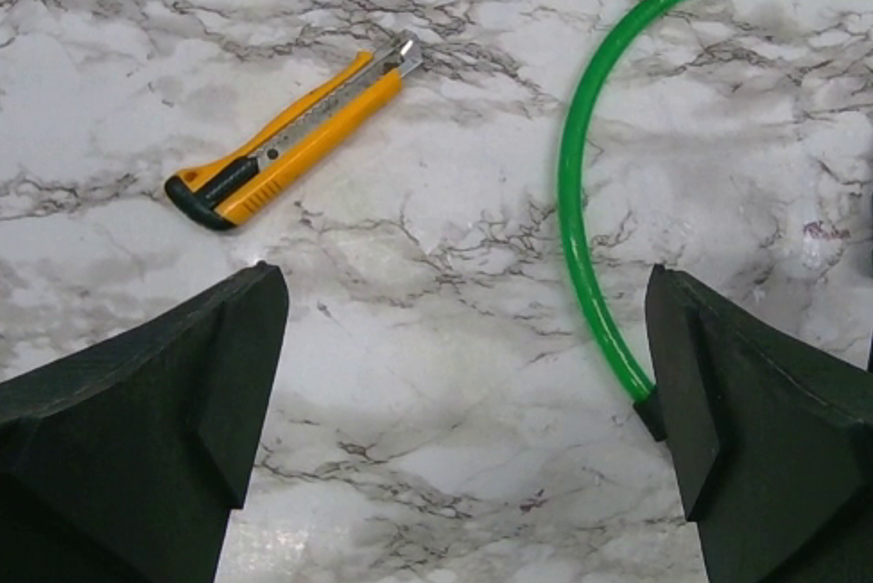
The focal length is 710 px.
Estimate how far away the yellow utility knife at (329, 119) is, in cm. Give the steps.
Real span ≈ 13.7 cm
Endpoints: (186, 213), (420, 60)
Span in the image = √((420 - 186)² + (213 - 60)²) = 280 px
Depth = focal length × real span / span in the image = 710 × 13.7 / 280 = 34.7 cm
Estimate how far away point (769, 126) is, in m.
0.38
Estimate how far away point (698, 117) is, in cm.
37.8
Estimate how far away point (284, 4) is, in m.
0.38
